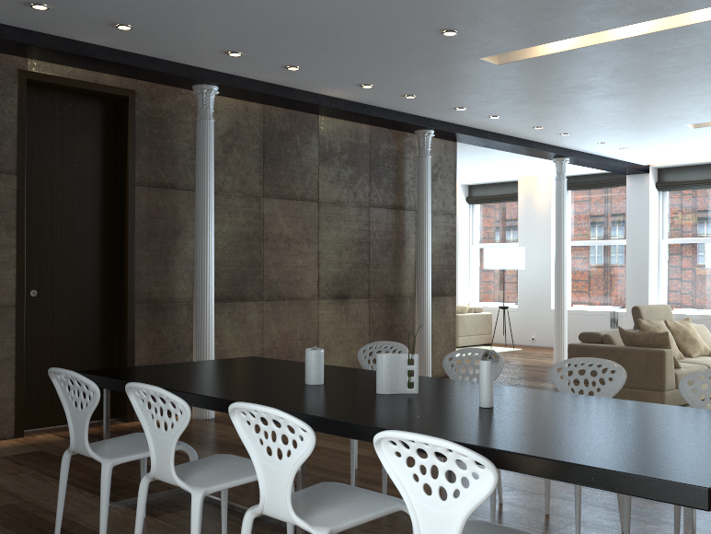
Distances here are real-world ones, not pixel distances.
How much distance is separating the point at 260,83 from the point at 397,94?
4.43 ft

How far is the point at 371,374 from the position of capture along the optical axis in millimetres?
4310

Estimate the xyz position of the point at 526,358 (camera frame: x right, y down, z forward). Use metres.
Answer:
(2.59, 1.38, 12.26)

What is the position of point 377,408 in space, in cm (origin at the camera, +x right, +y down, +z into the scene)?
(9, 56, 321)

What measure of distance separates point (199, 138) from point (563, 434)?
17.0ft

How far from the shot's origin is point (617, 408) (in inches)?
126

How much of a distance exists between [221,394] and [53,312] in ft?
12.0

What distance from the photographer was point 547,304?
46.4 ft

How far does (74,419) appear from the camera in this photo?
3769 millimetres

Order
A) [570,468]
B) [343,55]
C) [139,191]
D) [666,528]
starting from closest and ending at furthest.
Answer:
[570,468] < [666,528] < [343,55] < [139,191]

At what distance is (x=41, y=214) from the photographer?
21.9 ft

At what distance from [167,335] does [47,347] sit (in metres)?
1.00

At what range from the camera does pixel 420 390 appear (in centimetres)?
370

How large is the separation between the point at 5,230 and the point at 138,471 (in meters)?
2.26

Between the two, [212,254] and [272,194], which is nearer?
[212,254]

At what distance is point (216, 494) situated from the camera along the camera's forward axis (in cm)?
467

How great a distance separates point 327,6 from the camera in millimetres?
5325

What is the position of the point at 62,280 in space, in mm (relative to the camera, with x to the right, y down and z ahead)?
(-2407, 110, 6779)

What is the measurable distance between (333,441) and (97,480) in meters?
1.81

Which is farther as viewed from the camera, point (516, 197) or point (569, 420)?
point (516, 197)

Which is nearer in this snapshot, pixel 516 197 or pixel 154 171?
pixel 154 171

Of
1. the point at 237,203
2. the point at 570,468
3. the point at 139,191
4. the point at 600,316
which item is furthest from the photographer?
the point at 600,316

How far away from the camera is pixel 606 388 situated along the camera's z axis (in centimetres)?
402
